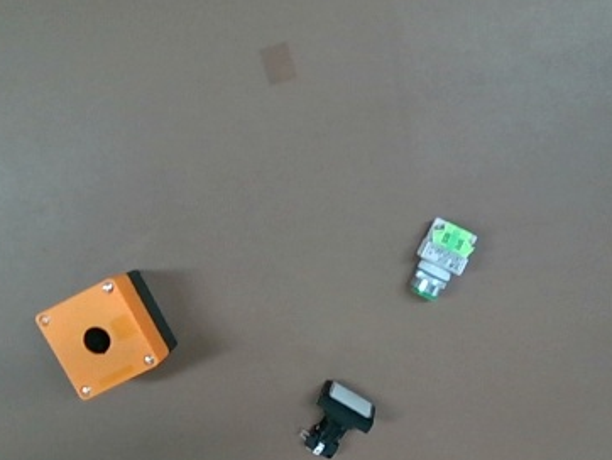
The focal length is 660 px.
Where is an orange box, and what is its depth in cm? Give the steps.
Pixel: (110, 334)
Edges: (84, 291), (131, 377)
Size in the image = sqrt((131 - 84)^2 + (377 - 291)^2) = 98 px
True size ≈ 7.6 cm
Distance = focal length * true size / size in the image = 660 * 7.6 / 98 = 51.2 cm
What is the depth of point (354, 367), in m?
0.576
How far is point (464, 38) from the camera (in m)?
0.528
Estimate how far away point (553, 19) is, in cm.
52.5
